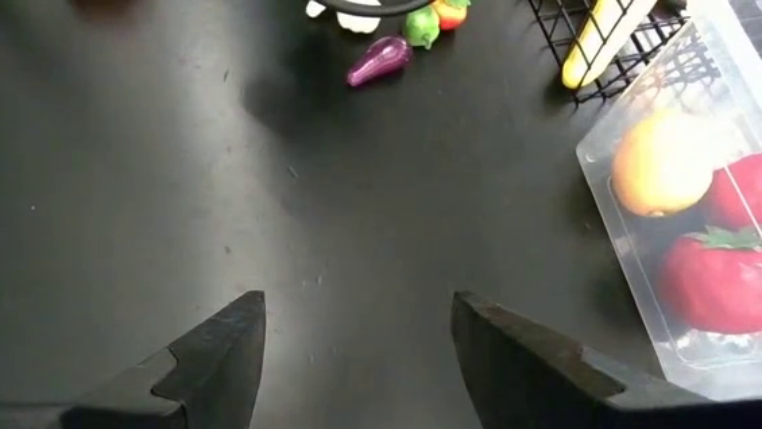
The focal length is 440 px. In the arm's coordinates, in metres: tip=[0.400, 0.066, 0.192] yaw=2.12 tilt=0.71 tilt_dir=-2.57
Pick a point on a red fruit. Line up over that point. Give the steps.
Red fruit: pixel (710, 285)
Where the gripper would land: (350, 367)
Error right in the image ≈ 0.204 m
Error up in the image ≈ 0.040 m
Image right, in the arm's axes = (cos(yaw), sin(yaw)) = (cos(2.12), sin(2.12)) = (-0.522, 0.853)
Image up, in the arm's axes = (-sin(yaw), cos(yaw)) = (-0.853, -0.522)
Move = error right · image right + error up · image up = 0.204 · (-0.522, 0.853) + 0.040 · (-0.853, -0.522) = (-0.141, 0.153) m
Target = tip + move = (0.400, 0.066) + (-0.141, 0.153) = (0.259, 0.219) m
Length of the move = √((-0.141)² + 0.153²) = 0.208 m
Lined up already (within 0.02 m)? 0.208 ≥ 0.02, so no
